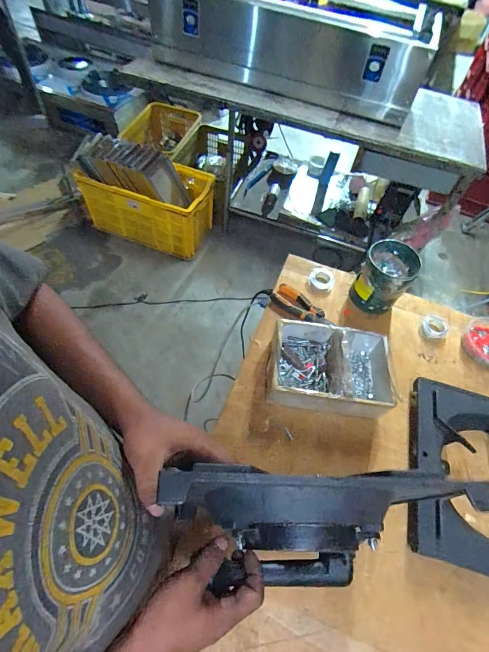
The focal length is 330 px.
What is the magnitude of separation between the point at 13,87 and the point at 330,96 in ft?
5.72

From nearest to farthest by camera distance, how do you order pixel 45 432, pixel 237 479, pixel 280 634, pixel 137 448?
pixel 45 432 → pixel 237 479 → pixel 137 448 → pixel 280 634

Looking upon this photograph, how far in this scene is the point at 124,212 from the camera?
170.1 centimetres

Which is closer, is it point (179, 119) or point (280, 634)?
point (280, 634)

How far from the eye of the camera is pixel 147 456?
0.32 m

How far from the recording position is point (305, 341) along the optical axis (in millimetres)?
681

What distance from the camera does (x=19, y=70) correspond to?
1.74 meters

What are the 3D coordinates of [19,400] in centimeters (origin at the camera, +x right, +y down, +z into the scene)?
(-15.2, 5.0, 22.6)

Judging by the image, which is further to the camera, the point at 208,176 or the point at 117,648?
the point at 208,176

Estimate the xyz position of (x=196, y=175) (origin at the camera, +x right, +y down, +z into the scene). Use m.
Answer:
(-0.242, -0.765, 1.704)

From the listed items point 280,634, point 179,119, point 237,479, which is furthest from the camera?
point 179,119

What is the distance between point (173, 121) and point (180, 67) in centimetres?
62.5

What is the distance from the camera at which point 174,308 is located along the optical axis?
1669mm

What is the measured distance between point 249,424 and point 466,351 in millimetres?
505

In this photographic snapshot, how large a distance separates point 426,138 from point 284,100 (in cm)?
62.6

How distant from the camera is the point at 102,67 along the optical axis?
7.104 feet

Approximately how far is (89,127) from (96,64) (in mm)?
508

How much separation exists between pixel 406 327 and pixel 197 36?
1.42m

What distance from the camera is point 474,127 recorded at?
144.1 cm

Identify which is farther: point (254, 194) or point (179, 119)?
point (179, 119)

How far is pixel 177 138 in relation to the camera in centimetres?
205.5

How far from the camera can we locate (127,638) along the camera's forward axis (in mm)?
290

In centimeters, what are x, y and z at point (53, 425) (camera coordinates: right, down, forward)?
(-14.2, 7.4, 24.9)
